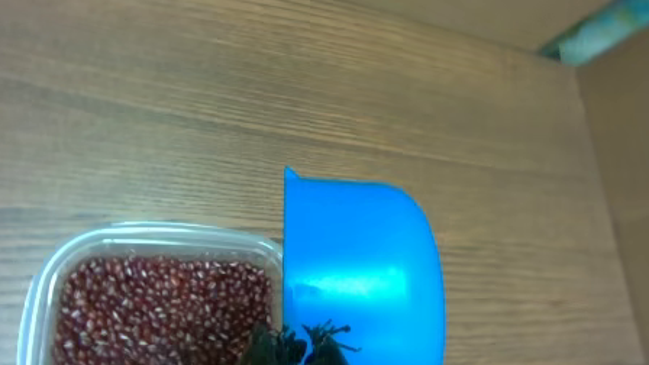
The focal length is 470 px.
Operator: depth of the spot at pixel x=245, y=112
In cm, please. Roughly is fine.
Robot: 41 cm
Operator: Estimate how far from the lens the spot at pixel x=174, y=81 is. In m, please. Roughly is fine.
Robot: 0.39 m
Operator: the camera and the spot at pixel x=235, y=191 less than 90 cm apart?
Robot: Yes
